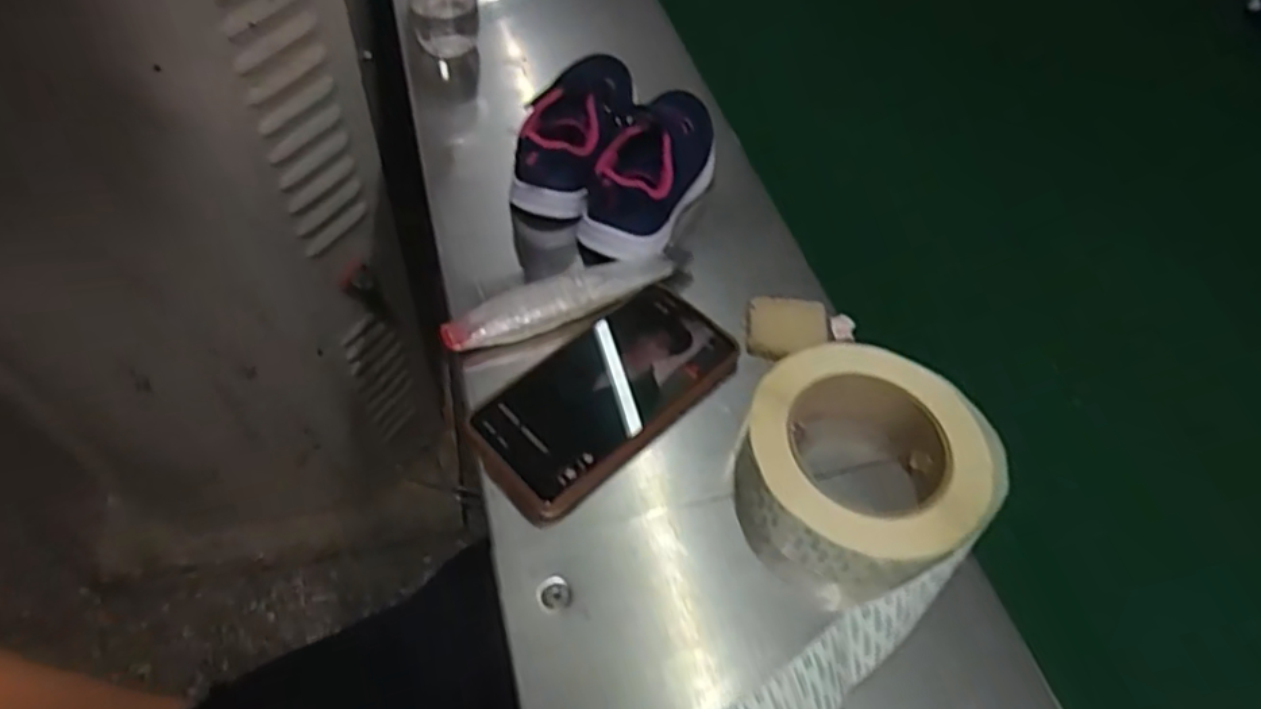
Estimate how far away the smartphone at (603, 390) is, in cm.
44.6
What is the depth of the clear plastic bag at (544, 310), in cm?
48.1
